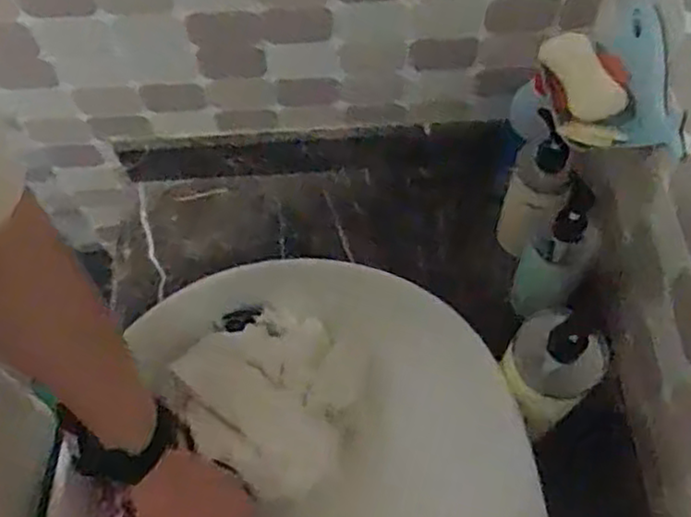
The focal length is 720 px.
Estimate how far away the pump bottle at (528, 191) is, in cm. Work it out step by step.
Edge pixels: (549, 111), (508, 253)
Real span ≈ 15.3 cm
Span in the image = √((549 − 508)² + (253 − 111)²) = 148 px
Distance from the camera = focal length × real span / span in the image = 720 × 15.3 / 148 = 74.4 cm
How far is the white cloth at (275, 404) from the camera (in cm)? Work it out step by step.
Edge pixels: (189, 349), (336, 465)
Real span ≈ 17.8 cm
Span in the image = √((336 − 189)² + (465 − 349)²) = 187 px
Distance from the camera = focal length × real span / span in the image = 720 × 17.8 / 187 = 68.5 cm
